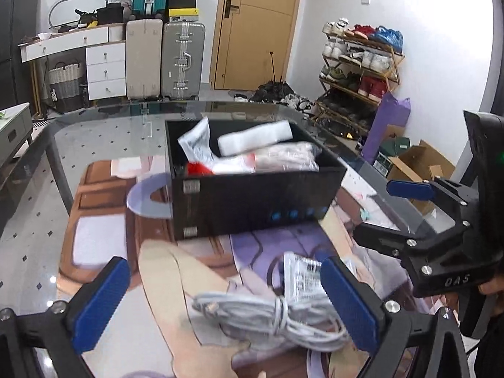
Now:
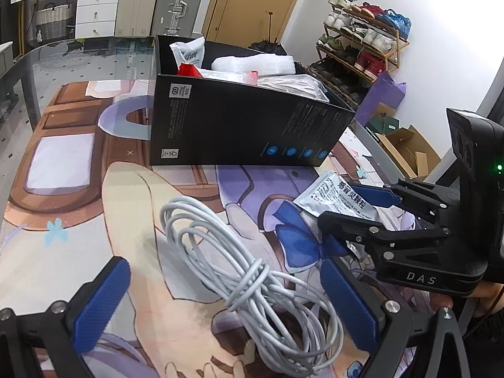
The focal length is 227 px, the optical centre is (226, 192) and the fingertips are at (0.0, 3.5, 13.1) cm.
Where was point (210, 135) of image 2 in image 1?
[221, 214]
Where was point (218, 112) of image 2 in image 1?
[225, 197]
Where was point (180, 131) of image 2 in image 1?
[196, 214]
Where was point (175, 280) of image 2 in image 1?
[202, 331]
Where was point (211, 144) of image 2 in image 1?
[223, 220]
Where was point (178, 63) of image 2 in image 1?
[186, 154]
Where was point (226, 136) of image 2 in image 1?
[235, 212]
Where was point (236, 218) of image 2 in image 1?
[248, 278]
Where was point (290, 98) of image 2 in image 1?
[284, 174]
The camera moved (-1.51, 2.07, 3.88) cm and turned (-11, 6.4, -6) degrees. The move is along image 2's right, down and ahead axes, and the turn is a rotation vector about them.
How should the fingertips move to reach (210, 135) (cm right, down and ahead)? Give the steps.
Same point in image 1: (221, 214)
Lens distortion: small
With the camera's turn undone = (221, 214) rotated by (11, -6.4, 6) degrees = (195, 168)
Parallax in y = 168 - 135 = 33 px
Pixels from centre = 168 - 192 = -24 px
Depth = (focal length * move down - pixels from centre * move ahead) / parallax = (227 * 2.07 - (-24) * 3.88) / 33 = (469.89 - (-93.12)) / 33 = 563.01 / 33 = 17.1 cm
Right of the camera = (x - centre x) * depth / focal length = (210 - 226) * 17.1 / 227 = -1.2 cm
Down from the camera = (y - centre y) * depth / focal length = (135 - 192) * 17.1 / 227 = -4.3 cm
From the fingertips = (right, down, depth) - fingertips = (-1.2, -4.3, 17.1) - (0.0, 3.5, 13.1) = (-1.2, -7.8, 4.0) cm
Would the fingertips close on that exact spot? no
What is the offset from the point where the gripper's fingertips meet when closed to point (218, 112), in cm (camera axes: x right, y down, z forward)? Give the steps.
Same point in image 1: (225, 197)
Lens distortion: too large to triangulate
Estimated depth ~ 14.8 cm
Right of the camera ~ -0.5 cm
Down from the camera ~ -5.4 cm
From the fingertips = (right, down, depth) - fingertips = (-0.5, -5.4, 14.8) - (0.0, 3.5, 13.1) = (-0.5, -8.9, 1.7) cm
Would the fingertips close on that exact spot? no
